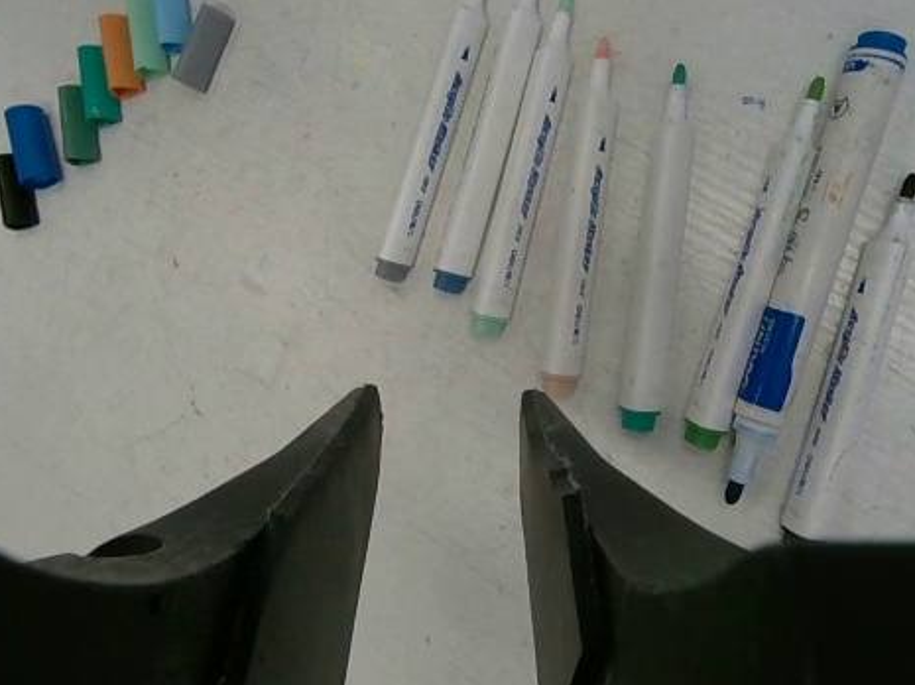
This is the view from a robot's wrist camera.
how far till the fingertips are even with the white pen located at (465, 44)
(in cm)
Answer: Around 14.8 cm forward.
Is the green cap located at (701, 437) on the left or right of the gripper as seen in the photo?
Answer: It's right for the green cap located at (701, 437).
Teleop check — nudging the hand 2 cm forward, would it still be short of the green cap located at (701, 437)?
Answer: Yes.
